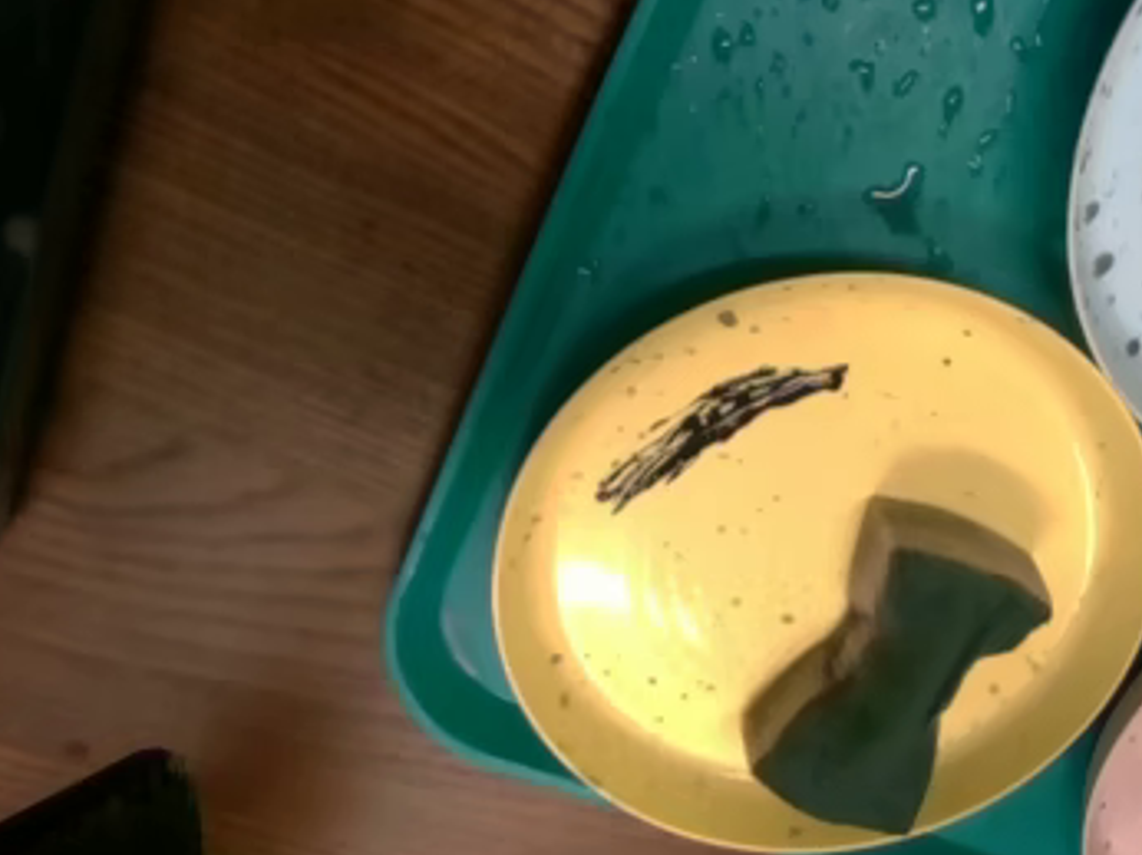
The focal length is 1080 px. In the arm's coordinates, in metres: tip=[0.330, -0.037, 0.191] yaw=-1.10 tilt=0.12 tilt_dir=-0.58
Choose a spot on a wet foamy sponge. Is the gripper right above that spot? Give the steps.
Wet foamy sponge: at (948, 589)
Where the gripper would land: (638, 272)
Offset right in the picture ≈ 0.079 m
Offset up in the picture ≈ -0.078 m
Picture right, in the arm's axes = (cos(yaw), sin(yaw)) = (cos(-1.10), sin(-1.10)) = (0.454, -0.891)
Picture up, in the arm's axes = (-sin(yaw), cos(yaw)) = (0.891, 0.454)
Move = offset right × picture right + offset up × picture up = 0.079 × (0.454, -0.891) + (-0.078) × (0.891, 0.454) = (-0.034, -0.106) m
New position = tip + move = (0.330, -0.037) + (-0.034, -0.106) = (0.296, -0.143) m
Length of the move = √((-0.034)² + (-0.106)²) = 0.111 m
Lined up (within 0.02 m)? 0.111 ≥ 0.02, so no
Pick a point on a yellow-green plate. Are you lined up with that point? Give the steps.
Yellow-green plate: at (668, 592)
Where the gripper would land: (638, 272)
Offset right in the picture ≈ 0.007 m
Offset up in the picture ≈ -0.094 m
Picture right, in the arm's axes = (cos(yaw), sin(yaw)) = (cos(-1.10), sin(-1.10)) = (0.454, -0.891)
Picture up, in the arm's axes = (-sin(yaw), cos(yaw)) = (0.891, 0.454)
Move = offset right × picture right + offset up × picture up = 0.007 × (0.454, -0.891) + (-0.094) × (0.891, 0.454) = (-0.081, -0.049) m
New position = tip + move = (0.330, -0.037) + (-0.081, -0.049) = (0.249, -0.086) m
Length of the move = √((-0.081)² + (-0.049)²) = 0.095 m
Lined up (within 0.02 m)? 0.095 ≥ 0.02, so no
